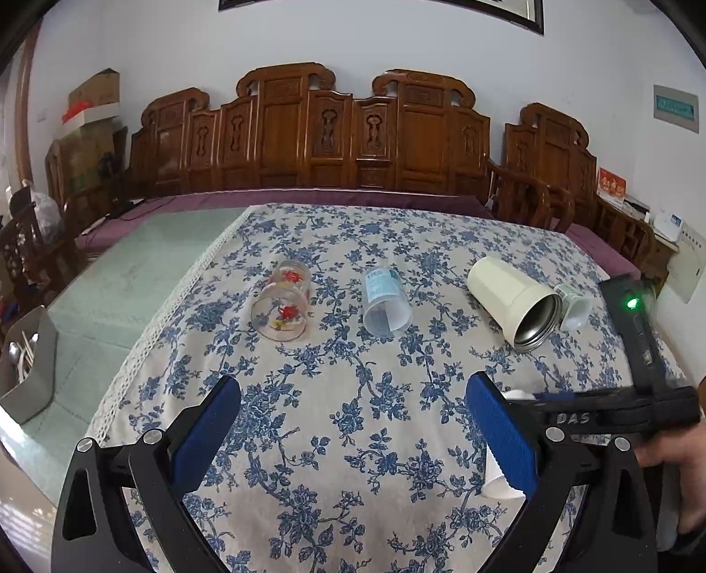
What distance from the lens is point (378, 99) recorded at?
1.157m

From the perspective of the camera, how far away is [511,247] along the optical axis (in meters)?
0.590

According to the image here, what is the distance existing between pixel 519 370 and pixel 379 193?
1.063 m

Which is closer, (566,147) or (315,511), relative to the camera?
(315,511)

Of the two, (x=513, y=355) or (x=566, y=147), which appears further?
(x=566, y=147)

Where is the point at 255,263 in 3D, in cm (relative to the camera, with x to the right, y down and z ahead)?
(-17.2, -4.1, 47.3)

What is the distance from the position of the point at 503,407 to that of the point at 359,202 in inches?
43.16

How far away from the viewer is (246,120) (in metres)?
1.201

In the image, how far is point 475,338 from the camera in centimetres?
34.0

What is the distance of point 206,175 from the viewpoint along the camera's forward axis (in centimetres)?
130.0

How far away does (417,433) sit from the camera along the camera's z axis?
0.232 meters

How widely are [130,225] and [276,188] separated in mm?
751

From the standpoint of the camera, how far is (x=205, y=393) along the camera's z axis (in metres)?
0.253

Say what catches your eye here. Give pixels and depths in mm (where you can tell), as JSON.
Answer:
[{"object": "cream steel-lined tumbler", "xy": [514, 302], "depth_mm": 298}, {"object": "grey tray", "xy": [26, 366]}, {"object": "flowered glass", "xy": [282, 302]}, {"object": "small green-white cup", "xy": [573, 307], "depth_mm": 336}, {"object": "clear plastic cup", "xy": [385, 302]}]

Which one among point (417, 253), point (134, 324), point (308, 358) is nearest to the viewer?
point (308, 358)

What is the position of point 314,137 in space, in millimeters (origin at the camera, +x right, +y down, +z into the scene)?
(-187, -735, 1236)

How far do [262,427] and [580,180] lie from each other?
6.195ft

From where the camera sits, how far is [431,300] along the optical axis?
1.331 ft
